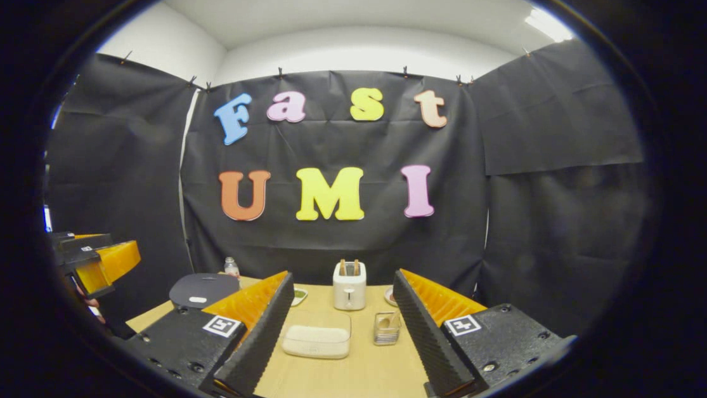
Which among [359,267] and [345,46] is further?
[345,46]

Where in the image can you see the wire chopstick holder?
(386, 329)

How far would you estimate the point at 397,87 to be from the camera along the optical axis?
1.160m

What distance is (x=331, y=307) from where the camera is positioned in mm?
724

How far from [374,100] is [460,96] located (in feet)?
2.211

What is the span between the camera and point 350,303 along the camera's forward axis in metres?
0.688

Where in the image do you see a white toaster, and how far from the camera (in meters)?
(349, 285), 0.690 meters

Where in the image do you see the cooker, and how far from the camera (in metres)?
[204, 289], 0.440 metres

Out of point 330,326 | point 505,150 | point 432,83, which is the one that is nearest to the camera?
point 330,326

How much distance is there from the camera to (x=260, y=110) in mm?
1051

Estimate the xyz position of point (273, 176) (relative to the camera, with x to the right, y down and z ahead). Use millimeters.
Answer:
(-439, -138, 1058)

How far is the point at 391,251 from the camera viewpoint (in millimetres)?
1071

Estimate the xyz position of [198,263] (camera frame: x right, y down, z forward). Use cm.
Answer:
(-96.8, 47.0, 95.5)

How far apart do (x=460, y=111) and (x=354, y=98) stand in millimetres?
734

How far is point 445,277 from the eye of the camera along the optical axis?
1.066 meters

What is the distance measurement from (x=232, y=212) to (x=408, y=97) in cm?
135.8

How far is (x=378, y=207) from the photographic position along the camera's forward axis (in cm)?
109.0

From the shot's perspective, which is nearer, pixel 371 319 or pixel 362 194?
pixel 371 319

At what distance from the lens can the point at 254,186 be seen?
3.403 feet

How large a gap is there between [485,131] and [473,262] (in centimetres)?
97.2
